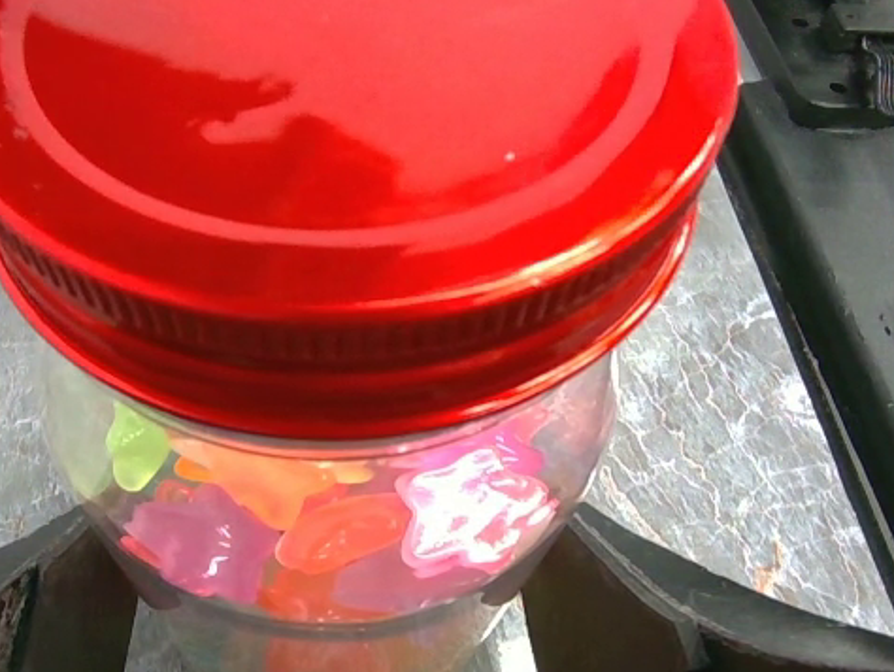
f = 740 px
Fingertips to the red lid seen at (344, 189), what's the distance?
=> The gap is 0.107 m.
